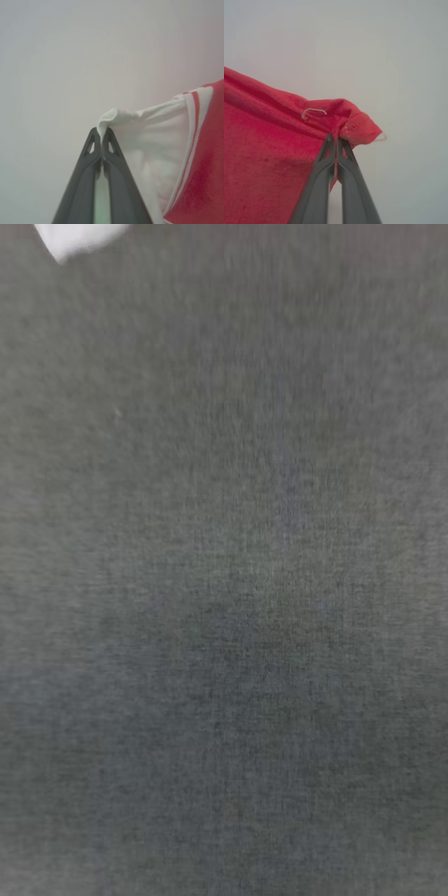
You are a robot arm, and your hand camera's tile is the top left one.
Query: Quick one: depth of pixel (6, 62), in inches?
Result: 9 inches
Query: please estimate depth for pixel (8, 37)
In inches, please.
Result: 9 inches
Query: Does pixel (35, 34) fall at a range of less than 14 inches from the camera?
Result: Yes
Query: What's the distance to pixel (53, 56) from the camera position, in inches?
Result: 9 inches
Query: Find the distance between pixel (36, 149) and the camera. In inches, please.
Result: 9 inches
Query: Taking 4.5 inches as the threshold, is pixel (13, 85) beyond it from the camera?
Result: Yes
